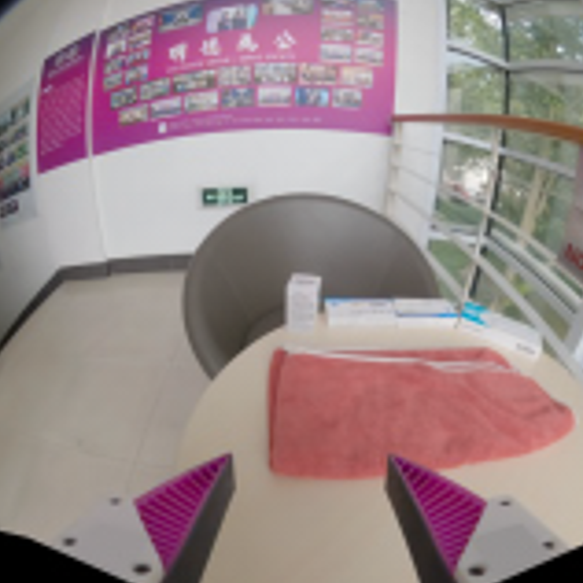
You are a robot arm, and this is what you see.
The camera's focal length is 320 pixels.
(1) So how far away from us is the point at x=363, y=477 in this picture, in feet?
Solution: 0.9 ft
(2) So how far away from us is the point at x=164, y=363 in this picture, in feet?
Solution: 5.1 ft
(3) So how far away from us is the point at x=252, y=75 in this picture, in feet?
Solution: 5.9 ft
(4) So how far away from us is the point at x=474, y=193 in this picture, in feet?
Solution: 7.2 ft
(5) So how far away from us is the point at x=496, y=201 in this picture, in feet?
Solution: 7.2 ft
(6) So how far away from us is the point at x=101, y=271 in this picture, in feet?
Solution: 8.1 ft
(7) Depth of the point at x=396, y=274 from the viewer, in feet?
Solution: 3.5 ft
